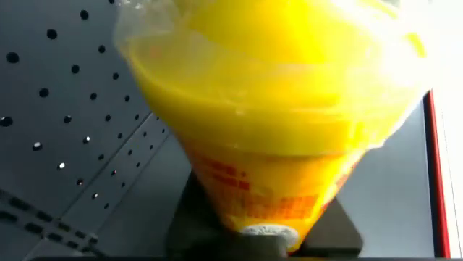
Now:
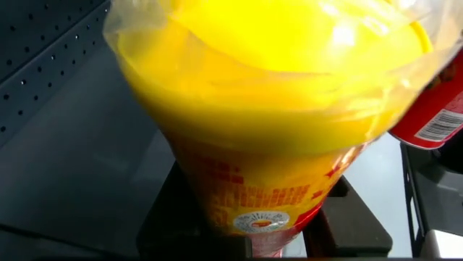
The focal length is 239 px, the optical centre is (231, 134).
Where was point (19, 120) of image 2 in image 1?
[147, 154]
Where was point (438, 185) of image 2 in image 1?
out of view
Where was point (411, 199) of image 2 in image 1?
out of view
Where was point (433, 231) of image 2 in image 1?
out of view
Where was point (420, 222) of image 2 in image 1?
out of view
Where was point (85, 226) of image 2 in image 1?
out of view
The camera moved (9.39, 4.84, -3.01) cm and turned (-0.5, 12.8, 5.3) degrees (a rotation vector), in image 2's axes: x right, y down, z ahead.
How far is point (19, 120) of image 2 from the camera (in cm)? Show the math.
In image 1: (147, 154)
Lens distortion: small
Without the rotation = (147, 154) rotated by (0.5, -12.8, -5.3) degrees = (83, 165)
Disparity in x = 83 - 19 = 64 px
Pixels from centre = 83 - 231 = -148 px
Depth = (focal length * move right - pixels from centre * move ahead) / disparity = (239 * 9.39 - (-148) * (-3.01)) / 64 = (2244.21 - 445.48) / 64 = 1798.73 / 64 = 28.1 cm
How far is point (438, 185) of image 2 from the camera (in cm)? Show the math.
In image 1: out of view, so can't triangulate
Estimated depth ≈ 41.5 cm
